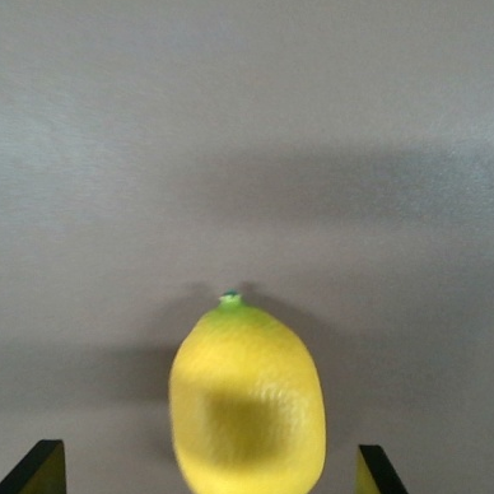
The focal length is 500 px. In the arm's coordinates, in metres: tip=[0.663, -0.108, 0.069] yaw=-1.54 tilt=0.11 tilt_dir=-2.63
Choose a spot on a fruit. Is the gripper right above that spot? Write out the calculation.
Fruit: pixel (248, 411)
Going straight down, the gripper lands at: (211, 439)
Error right in the picture ≈ 0.014 m
Error up in the picture ≈ 0.011 m
Picture right, in the arm's axes = (cos(yaw), sin(yaw)) = (cos(-1.54), sin(-1.54)) = (0.031, -1.000)
Picture up, in the arm's axes = (-sin(yaw), cos(yaw)) = (1.000, 0.031)
Move = error right × picture right + error up × picture up = 0.014 × (0.031, -1.000) + 0.011 × (1.000, 0.031) = (0.011, -0.014) m
New position = tip + move = (0.663, -0.108) + (0.011, -0.014) = (0.674, -0.122) m
Length of the move = √(0.011² + (-0.014)²) = 0.018 m
Lined up (within 0.02 m)? 0.018 < 0.02, so yes
